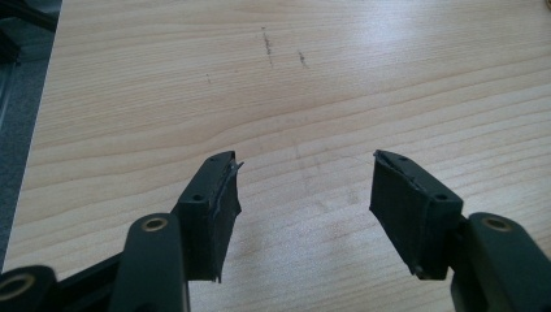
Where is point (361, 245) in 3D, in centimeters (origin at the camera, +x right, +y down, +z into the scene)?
(4.0, 4.1, 13.1)

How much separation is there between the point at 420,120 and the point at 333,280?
10.5 cm

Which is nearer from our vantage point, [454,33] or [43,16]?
[454,33]

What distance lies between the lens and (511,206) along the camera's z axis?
0.455 feet

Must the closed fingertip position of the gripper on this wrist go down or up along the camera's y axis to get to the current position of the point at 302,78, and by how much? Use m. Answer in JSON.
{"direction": "up", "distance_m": 0.058}

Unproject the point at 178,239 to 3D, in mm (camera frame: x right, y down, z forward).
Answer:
(-22, 19, 63)

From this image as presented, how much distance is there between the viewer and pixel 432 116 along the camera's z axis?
0.545ft

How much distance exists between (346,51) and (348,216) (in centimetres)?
11.7

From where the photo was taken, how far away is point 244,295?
0.401 feet

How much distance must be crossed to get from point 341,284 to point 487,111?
13.6cm

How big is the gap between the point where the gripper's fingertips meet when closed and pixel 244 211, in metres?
0.04

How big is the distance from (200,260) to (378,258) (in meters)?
0.09

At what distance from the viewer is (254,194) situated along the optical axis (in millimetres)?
145

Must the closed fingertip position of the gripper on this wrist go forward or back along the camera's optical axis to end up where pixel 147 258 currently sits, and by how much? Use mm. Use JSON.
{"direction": "back", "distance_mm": 56}

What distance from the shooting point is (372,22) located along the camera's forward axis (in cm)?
20.8

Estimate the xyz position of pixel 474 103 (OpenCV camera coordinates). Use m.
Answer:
(0.121, -0.032, 0.170)

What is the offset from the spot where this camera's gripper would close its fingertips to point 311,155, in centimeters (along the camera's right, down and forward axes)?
(1.0, -0.8, 4.2)

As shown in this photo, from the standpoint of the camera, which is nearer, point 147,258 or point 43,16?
point 147,258

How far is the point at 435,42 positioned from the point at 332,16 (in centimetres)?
7.6

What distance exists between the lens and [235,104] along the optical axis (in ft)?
0.57

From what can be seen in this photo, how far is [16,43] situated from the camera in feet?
4.14

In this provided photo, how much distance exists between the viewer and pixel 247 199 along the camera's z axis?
14.4 cm

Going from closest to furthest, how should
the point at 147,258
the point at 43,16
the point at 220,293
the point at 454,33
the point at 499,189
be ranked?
the point at 147,258 → the point at 220,293 → the point at 499,189 → the point at 454,33 → the point at 43,16

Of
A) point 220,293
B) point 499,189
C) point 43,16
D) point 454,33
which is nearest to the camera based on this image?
point 220,293

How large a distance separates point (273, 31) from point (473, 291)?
19.4cm

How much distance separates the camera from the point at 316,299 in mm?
121

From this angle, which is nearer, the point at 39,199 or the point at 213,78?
the point at 39,199
